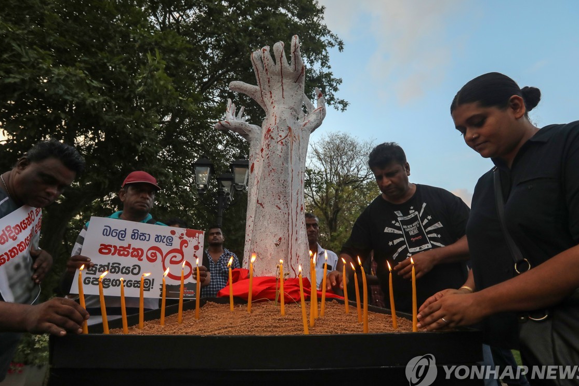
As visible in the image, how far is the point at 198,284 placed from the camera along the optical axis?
89.0 inches

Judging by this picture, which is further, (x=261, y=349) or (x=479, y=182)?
(x=479, y=182)

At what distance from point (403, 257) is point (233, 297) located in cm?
127

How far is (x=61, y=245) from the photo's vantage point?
12860mm

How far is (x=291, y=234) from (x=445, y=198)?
1.23 meters

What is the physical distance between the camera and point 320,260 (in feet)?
16.8

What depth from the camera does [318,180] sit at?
17256 mm

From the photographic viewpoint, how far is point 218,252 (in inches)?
249

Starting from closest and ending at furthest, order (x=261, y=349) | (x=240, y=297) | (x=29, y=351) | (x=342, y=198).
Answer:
(x=261, y=349) < (x=240, y=297) < (x=29, y=351) < (x=342, y=198)

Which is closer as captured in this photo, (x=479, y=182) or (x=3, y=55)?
(x=479, y=182)

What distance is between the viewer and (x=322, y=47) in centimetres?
1508

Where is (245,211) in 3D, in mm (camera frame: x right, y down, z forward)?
(-1519, 629, 14205)

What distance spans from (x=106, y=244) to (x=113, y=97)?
6.47 meters

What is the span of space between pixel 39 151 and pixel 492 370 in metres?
2.81

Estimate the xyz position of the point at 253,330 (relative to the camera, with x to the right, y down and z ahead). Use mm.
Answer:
(-169, 641, 1928)

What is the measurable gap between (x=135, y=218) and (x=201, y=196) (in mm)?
8912

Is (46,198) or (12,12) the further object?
(12,12)

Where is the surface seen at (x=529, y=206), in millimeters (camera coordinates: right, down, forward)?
(924, 52, 1607)

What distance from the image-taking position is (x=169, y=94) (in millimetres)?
8477

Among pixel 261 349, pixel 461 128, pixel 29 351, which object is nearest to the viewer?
pixel 261 349

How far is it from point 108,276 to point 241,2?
12379 millimetres

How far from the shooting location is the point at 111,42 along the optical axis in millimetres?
8736

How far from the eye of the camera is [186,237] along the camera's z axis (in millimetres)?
2936
